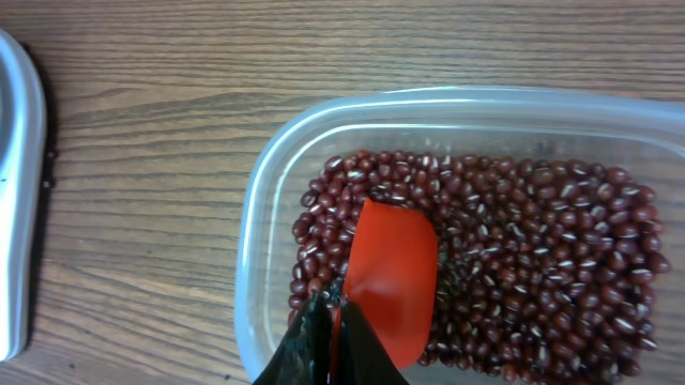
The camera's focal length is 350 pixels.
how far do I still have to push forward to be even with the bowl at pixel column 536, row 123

3.9cm

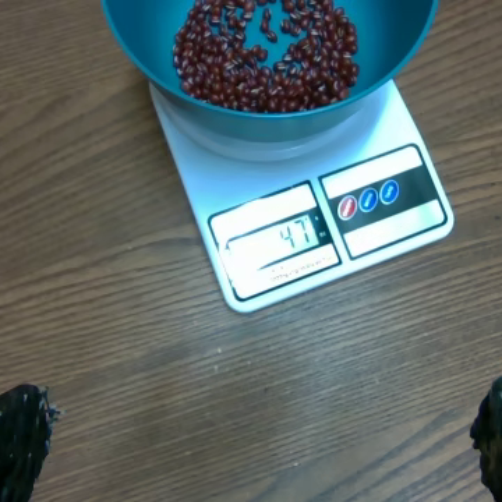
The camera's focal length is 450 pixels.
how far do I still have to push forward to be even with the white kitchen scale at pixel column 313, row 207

19.3cm

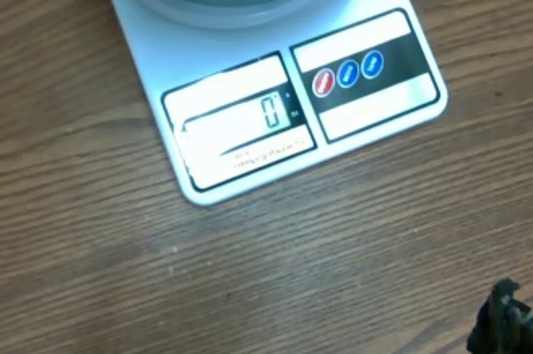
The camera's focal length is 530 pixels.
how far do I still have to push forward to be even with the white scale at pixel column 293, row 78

19.4cm

